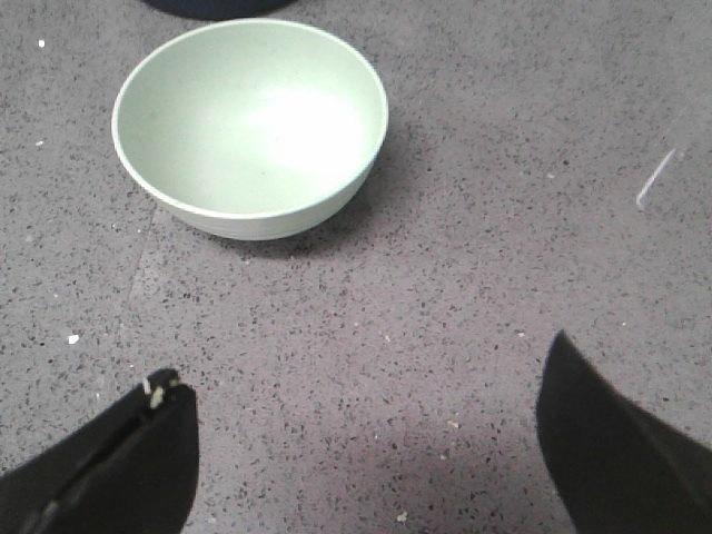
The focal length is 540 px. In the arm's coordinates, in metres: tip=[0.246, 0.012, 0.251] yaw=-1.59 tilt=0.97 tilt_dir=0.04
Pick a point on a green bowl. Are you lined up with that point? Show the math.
Green bowl: pixel (250, 122)
Going straight down, the gripper lands at: (389, 513)
Offset right in the image ≈ -0.071 m
Offset up in the image ≈ 0.213 m
Image right, in the arm's axes = (cos(yaw), sin(yaw)) = (cos(-1.59), sin(-1.59)) = (-0.019, -1.000)
Image up, in the arm's axes = (-sin(yaw), cos(yaw)) = (1.000, -0.019)
Move = offset right * image right + offset up * image up = -0.071 * (-0.019, -1.000) + 0.213 * (1.000, -0.019) = (0.214, 0.067) m
Goal = tip + move = (0.246, 0.012) + (0.214, 0.067) = (0.460, 0.079) m
Distance to move = sqrt(0.214^2 + 0.067^2) = 0.224 m
Lined up (within 0.02 m)? 0.224 >= 0.02, so no
